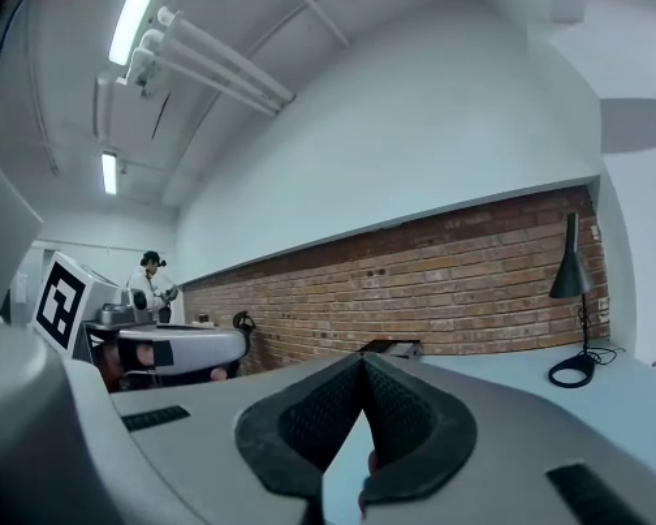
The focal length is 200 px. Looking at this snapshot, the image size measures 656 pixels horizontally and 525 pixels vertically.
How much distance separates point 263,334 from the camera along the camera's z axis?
170.2 centimetres

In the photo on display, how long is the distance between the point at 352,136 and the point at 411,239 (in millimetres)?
695

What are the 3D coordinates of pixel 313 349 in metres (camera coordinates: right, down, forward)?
(-0.114, 0.599, 1.307)

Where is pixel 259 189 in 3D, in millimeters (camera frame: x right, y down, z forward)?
(-596, -614, 1617)

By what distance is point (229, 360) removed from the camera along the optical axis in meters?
0.14

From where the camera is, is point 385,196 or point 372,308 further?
point 372,308

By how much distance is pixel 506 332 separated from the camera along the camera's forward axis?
0.60 m

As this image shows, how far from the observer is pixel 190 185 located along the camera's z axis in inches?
125.53

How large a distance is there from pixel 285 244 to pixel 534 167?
139.0cm

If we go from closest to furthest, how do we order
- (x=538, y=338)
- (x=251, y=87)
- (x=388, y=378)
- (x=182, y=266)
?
1. (x=388, y=378)
2. (x=538, y=338)
3. (x=251, y=87)
4. (x=182, y=266)

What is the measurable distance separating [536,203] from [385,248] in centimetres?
76.0

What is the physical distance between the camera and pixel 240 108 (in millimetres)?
1831

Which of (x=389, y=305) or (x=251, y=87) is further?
(x=251, y=87)

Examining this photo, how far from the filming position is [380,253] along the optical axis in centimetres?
102.1

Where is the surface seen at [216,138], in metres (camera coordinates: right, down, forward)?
(-1.525, -1.594, 2.233)

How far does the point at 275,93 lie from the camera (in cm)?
139.5

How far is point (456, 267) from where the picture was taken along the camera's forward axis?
2.514 feet

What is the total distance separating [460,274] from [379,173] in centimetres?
62.0

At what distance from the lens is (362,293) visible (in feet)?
3.55

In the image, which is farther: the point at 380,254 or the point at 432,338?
the point at 380,254

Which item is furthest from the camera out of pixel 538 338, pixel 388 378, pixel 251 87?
pixel 251 87

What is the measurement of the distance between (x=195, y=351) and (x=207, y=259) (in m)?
2.64

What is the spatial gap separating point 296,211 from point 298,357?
104.1 cm
